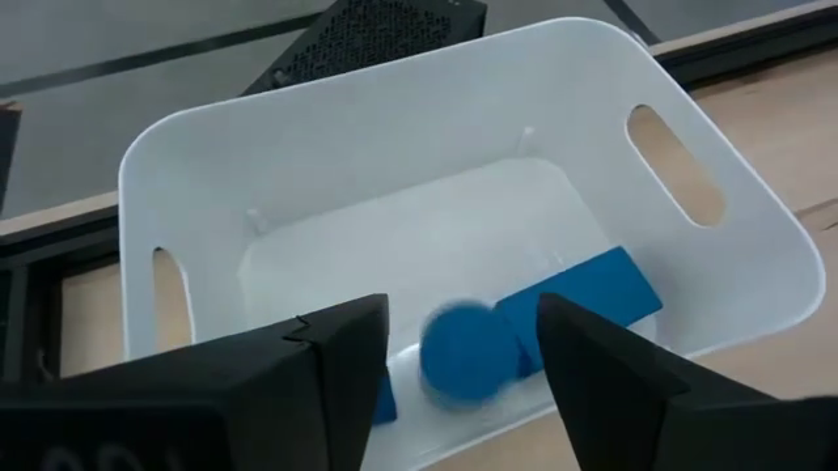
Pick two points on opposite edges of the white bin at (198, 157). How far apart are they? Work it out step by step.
True span ~ 20.7 cm
Edges: (124, 334), (759, 177)
Span in the image = sqrt((759 - 124)**2 + (334 - 177)**2) = 654 px
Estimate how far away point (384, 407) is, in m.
0.169
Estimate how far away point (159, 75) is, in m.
1.430
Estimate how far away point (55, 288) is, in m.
0.208
